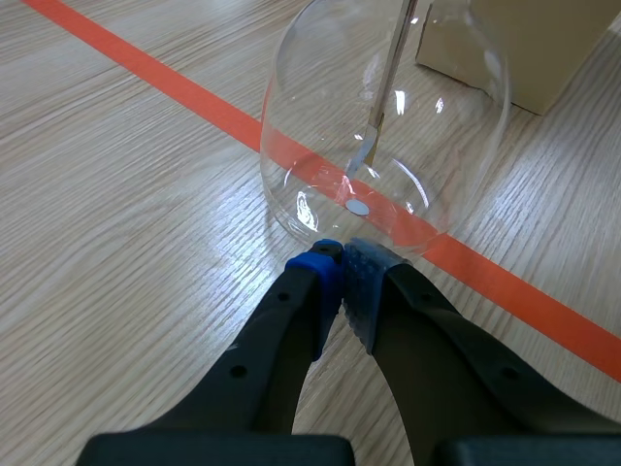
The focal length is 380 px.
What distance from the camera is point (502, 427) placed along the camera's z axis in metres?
0.074

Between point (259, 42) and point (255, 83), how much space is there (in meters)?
0.049

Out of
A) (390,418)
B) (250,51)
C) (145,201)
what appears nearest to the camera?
(390,418)

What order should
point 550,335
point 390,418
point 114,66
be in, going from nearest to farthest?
1. point 390,418
2. point 550,335
3. point 114,66

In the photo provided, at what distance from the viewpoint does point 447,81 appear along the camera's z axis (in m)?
0.264

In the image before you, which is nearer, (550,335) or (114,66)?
(550,335)

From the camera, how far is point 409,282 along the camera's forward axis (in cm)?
11.8

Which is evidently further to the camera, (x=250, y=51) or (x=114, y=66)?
(x=250, y=51)

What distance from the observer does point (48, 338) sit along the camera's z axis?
0.144 m

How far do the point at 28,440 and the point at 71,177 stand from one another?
0.393ft

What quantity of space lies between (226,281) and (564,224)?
173 mm

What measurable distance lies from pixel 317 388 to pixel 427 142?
0.155 meters

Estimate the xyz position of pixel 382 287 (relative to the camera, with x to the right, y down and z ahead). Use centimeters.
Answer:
(2.3, 1.5, 12.5)

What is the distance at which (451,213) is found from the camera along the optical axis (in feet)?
0.641

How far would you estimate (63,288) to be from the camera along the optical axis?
0.156 meters

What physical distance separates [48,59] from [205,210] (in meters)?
0.167

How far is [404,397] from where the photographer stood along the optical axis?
4.64 inches

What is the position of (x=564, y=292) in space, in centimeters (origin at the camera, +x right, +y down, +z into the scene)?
(11.5, 2.4, 17.3)

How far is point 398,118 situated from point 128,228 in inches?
6.51

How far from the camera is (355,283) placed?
0.143 m

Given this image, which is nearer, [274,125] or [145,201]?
[145,201]

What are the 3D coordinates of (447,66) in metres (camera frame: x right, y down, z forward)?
(0.093, -0.121, 0.264)

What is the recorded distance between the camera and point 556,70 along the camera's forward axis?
0.750 ft
